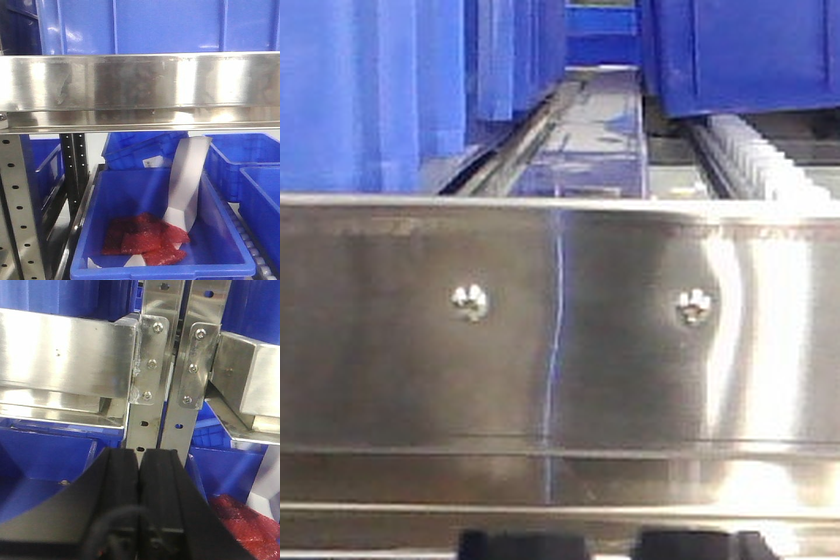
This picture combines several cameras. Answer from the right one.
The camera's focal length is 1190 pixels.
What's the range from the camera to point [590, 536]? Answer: 302 mm
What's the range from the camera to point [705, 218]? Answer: 306 mm
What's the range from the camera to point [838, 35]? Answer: 903 mm
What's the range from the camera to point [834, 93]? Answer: 914 mm
